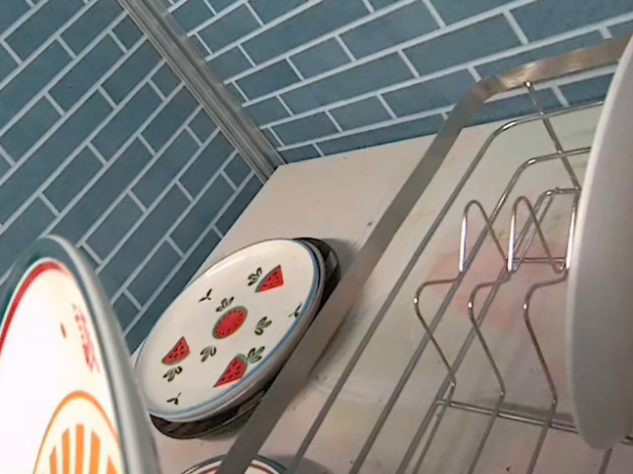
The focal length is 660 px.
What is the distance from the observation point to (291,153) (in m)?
0.974

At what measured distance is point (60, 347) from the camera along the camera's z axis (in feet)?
0.489

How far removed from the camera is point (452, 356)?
19.61 inches

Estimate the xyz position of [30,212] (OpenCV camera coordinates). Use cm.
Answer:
(-36.2, -2.7, 77.9)

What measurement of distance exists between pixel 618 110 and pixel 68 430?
21.3 cm

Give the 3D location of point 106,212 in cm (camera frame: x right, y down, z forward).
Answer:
(-28.4, -2.9, 84.5)

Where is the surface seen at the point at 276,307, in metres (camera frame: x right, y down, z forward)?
(-0.043, 0.059, 0.619)

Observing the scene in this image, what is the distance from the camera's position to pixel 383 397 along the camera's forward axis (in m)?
0.507

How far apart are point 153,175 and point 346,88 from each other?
0.944ft

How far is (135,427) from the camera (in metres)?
0.090

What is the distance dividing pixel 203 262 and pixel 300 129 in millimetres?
218

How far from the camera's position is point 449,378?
1.532 ft

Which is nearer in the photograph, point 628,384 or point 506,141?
point 628,384

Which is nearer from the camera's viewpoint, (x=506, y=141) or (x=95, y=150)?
(x=506, y=141)

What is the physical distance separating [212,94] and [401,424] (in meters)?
0.584

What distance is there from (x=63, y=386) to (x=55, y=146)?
724mm

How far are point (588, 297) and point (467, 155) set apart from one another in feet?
1.376

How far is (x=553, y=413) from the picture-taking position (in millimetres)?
416

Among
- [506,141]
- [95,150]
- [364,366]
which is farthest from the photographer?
[95,150]

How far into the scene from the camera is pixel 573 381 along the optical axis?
0.906 feet

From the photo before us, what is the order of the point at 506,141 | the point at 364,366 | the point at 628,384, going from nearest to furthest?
the point at 628,384, the point at 364,366, the point at 506,141

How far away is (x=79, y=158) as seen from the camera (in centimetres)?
82.3
